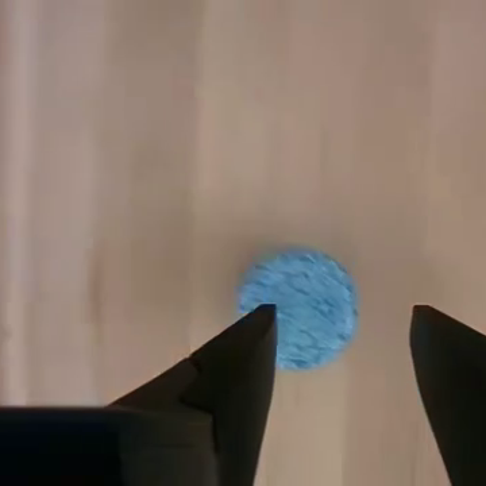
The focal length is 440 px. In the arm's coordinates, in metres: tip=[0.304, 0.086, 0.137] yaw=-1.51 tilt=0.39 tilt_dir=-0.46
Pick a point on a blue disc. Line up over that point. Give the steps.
Blue disc: at (296, 281)
Where the gripper would land: (280, 284)
Gap right in the picture ≈ 0.008 m
Gap up in the picture ≈ 0.002 m
Picture right, in the arm's axes = (cos(yaw), sin(yaw)) = (cos(-1.51), sin(-1.51)) = (0.061, -0.998)
Picture up, in the arm's axes = (-sin(yaw), cos(yaw)) = (0.998, 0.061)
Move = gap right × picture right + gap up × picture up = 0.008 × (0.061, -0.998) + 0.002 × (0.998, 0.061) = (0.002, -0.008) m
Target = tip + move = (0.304, 0.086) + (0.002, -0.008) = (0.306, 0.078) m
Length of the move = √(0.002² + (-0.008)²) = 0.008 m
Lined up already (within 0.02 m)? 0.008 < 0.02, so yes
